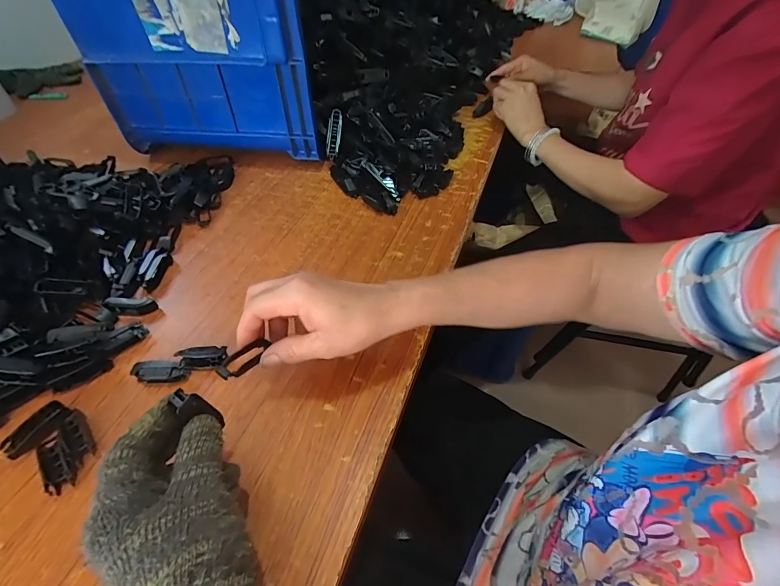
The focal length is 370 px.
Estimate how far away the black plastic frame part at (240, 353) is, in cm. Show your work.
Edges: (219, 375), (270, 342)
True size ~ 5.2 cm
Apparent size = sqrt((270 - 219)**2 + (375 - 342)**2) = 61 px
Depth = focal length * true size / apparent size = 370 * 5.2 / 61 = 31.5 cm
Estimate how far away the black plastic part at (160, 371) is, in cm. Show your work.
Edges: (130, 372), (190, 372)
True size ~ 5.8 cm
Apparent size = 190 - 130 = 60 px
Depth = focal length * true size / apparent size = 370 * 5.8 / 60 = 35.8 cm
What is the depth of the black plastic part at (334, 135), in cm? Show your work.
Edges: (336, 108), (331, 161)
True size ~ 8.4 cm
Apparent size = sqrt((336 - 331)**2 + (161 - 108)**2) = 53 px
Depth = focal length * true size / apparent size = 370 * 8.4 / 53 = 58.6 cm
